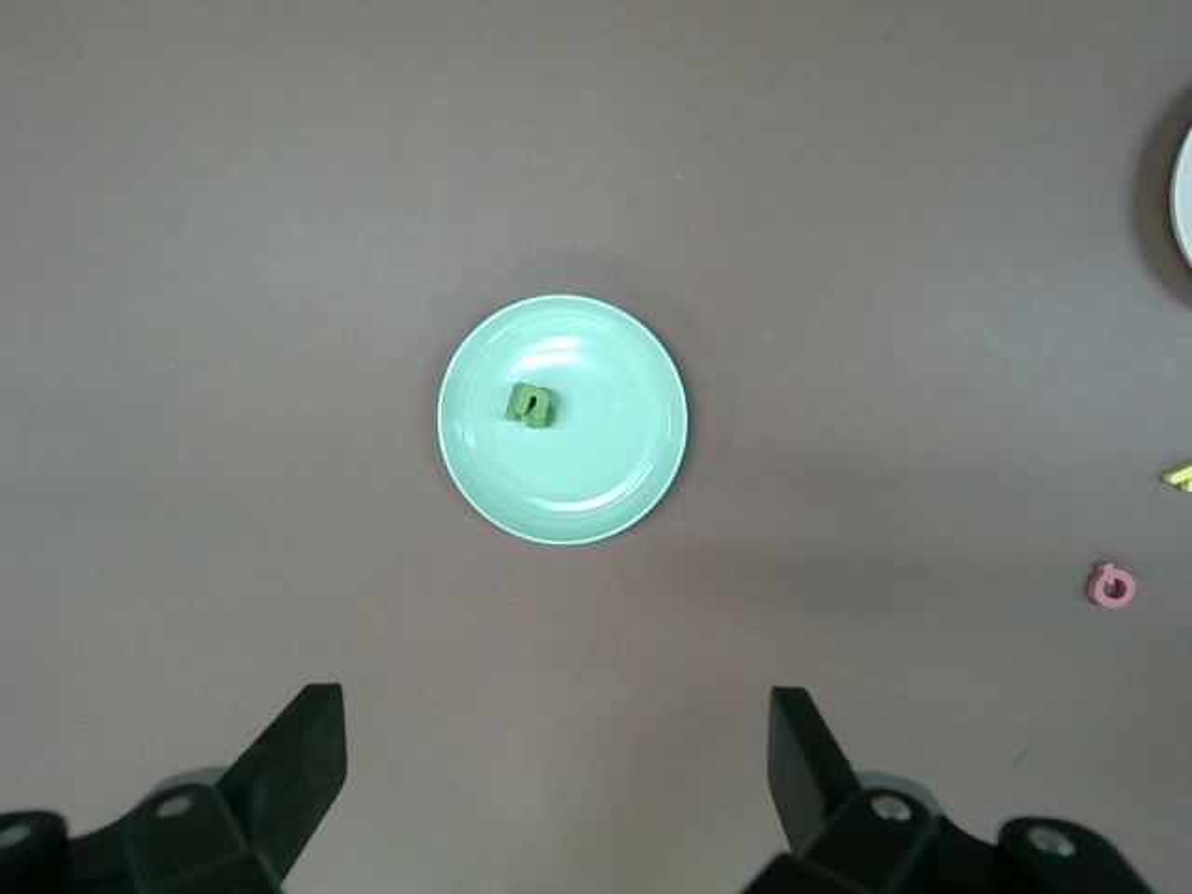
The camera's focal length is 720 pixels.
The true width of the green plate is 199 millimetres.
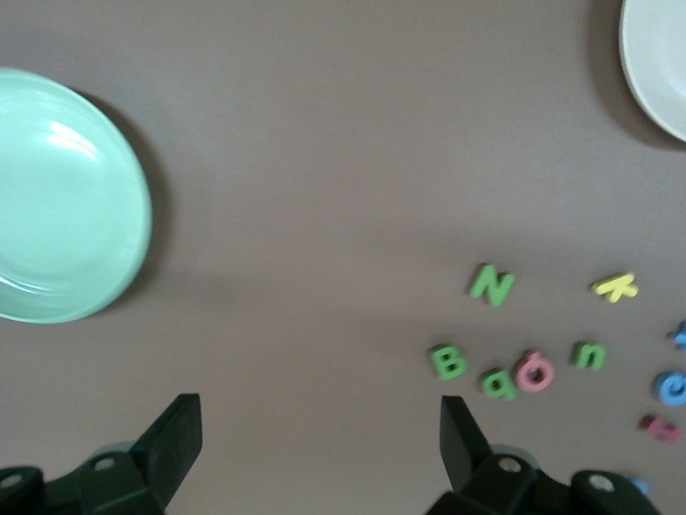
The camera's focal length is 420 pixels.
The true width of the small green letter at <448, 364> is 26 millimetres.
